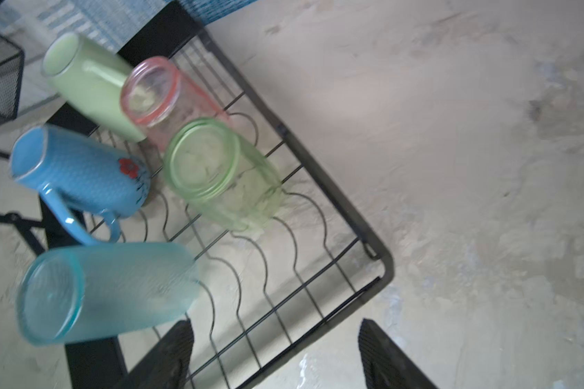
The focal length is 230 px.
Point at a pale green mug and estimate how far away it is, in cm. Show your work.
Pixel: (90, 82)
Opposite edges: (83, 115), (118, 56)
Size in the image = √((118 - 83)² + (115 - 56)²) = 69 px
Real size ≈ 7.9 cm
Distance from the camera = focal length · real size / size in the image = 230 · 7.9 / 69 = 26.3 cm
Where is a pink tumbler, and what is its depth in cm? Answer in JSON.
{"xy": [162, 96], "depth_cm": 21.6}
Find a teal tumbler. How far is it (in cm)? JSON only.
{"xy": [105, 290], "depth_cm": 16.5}
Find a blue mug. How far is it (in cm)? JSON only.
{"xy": [83, 176], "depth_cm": 23.6}
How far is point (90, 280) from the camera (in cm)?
15.9
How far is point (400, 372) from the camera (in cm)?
6.8
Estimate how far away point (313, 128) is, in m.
0.28
